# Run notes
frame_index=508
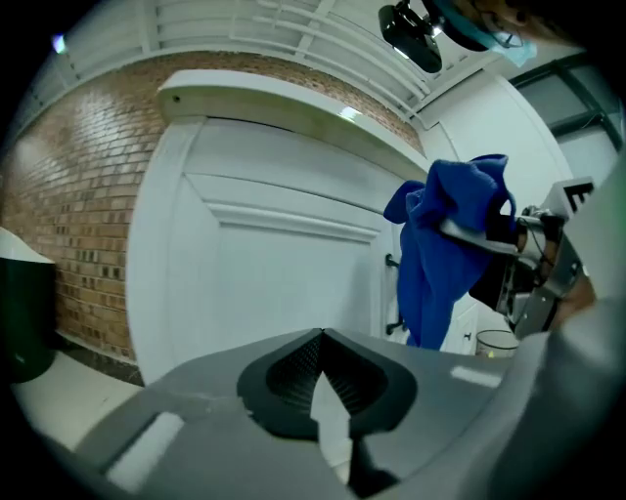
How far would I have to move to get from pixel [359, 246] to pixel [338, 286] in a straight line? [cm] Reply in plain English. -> I'd say 6.3 centimetres.
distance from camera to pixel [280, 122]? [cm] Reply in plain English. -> Roughly 14.9 centimetres from the viewpoint.
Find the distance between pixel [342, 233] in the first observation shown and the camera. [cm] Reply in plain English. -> Approximately 18.6 centimetres.
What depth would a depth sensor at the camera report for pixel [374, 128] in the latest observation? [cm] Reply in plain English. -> Roughly 17.0 centimetres from the viewpoint.
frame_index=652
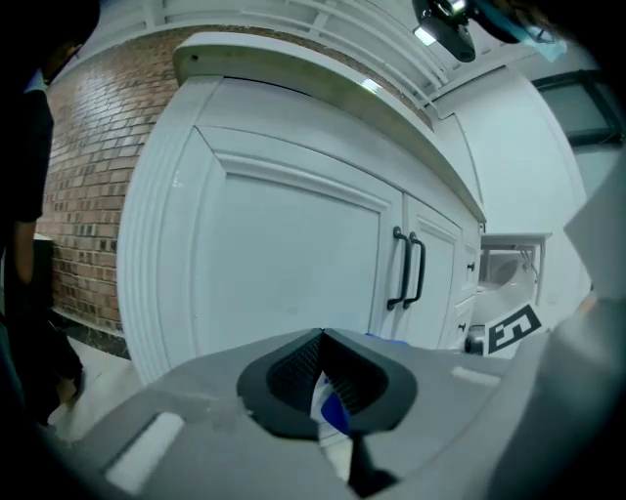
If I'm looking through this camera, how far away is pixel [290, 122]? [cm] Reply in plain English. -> The depth is 13.2 centimetres.
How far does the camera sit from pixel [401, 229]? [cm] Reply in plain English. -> About 21.0 centimetres.
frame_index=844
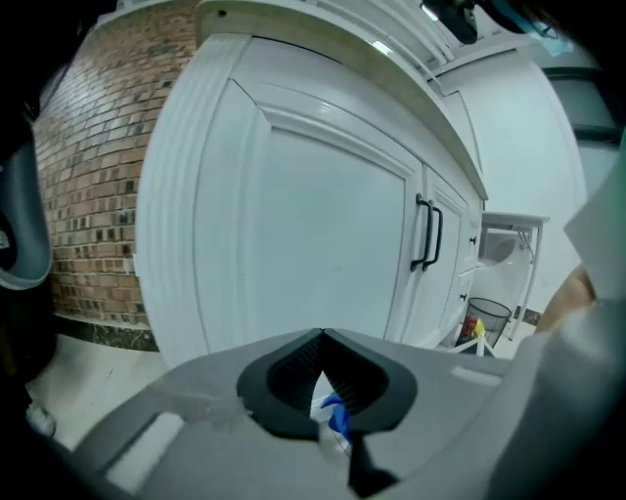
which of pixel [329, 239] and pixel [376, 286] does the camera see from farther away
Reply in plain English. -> The farther one is pixel [376, 286].
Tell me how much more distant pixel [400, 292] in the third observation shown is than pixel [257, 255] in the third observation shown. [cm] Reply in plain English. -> I'd say 10.0 centimetres.
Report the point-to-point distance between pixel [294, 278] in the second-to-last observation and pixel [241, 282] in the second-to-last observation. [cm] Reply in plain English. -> That's roughly 5.2 centimetres.
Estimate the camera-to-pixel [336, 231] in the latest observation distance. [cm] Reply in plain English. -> Approximately 14.9 centimetres.
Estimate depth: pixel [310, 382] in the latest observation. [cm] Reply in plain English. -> The depth is 8.3 centimetres.
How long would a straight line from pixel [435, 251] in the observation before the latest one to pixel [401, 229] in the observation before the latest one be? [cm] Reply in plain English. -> Best guess: 13.0 centimetres.
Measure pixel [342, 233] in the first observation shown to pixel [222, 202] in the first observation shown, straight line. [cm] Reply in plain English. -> Best guess: 14.1 centimetres.
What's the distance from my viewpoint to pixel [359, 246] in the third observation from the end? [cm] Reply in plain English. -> I'd estimate 19.9 centimetres.
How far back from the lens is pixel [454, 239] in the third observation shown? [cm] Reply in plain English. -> It's roughly 30.7 centimetres from the lens.
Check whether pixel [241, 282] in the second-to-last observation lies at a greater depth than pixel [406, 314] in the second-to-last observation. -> Nope.
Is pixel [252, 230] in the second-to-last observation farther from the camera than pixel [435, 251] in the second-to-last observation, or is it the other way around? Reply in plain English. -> That's pixel [435, 251] in the second-to-last observation.
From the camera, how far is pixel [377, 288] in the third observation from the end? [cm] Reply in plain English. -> About 20.2 centimetres.
